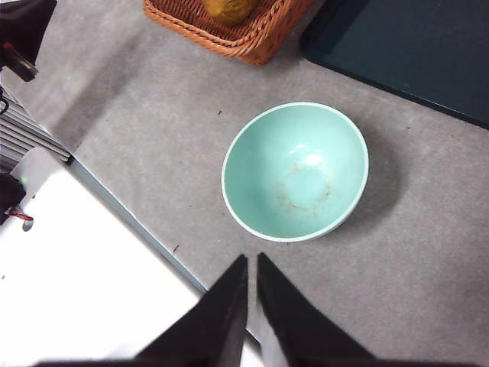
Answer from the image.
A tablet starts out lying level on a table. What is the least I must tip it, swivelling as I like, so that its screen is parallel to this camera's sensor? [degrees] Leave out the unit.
31

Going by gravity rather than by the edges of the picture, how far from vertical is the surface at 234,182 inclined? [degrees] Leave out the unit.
17

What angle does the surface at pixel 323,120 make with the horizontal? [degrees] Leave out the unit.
75

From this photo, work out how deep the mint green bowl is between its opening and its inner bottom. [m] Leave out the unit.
0.061

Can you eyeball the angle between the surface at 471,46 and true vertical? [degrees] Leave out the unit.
90

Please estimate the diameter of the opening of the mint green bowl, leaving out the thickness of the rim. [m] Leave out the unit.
0.112

